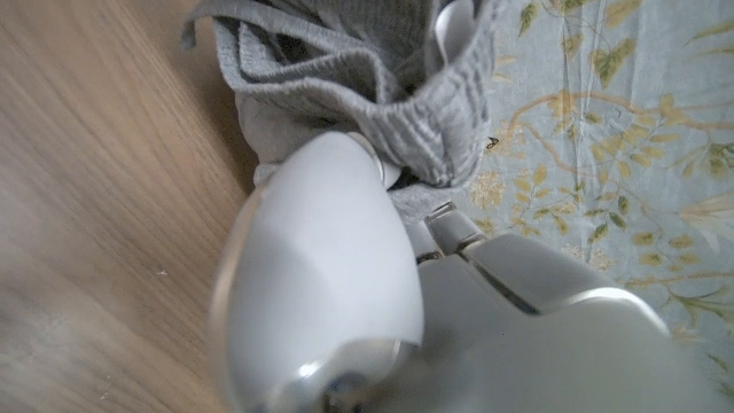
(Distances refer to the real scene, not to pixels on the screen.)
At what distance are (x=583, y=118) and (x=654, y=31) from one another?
0.114 meters

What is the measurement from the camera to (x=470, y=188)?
585 mm

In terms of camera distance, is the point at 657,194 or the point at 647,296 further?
the point at 647,296

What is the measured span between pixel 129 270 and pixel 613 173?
655mm

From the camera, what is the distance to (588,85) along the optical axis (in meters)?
0.391

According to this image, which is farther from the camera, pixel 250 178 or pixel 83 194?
pixel 250 178

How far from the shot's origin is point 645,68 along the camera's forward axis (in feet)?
1.160

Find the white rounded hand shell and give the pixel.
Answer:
(327, 275)

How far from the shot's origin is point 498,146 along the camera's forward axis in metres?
0.504

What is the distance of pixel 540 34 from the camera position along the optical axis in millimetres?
384

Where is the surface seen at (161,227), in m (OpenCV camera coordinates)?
(-0.149, 0.010, 0.190)

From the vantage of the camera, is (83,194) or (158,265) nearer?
(83,194)

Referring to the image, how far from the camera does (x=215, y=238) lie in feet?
0.712

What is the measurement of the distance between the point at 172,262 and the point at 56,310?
0.059 meters

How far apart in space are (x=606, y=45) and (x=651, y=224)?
0.307 m

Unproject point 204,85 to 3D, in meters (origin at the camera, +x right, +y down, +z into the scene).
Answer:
(-0.135, -0.101, 0.220)

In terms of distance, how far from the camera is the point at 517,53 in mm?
409

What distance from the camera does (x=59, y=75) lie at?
157mm
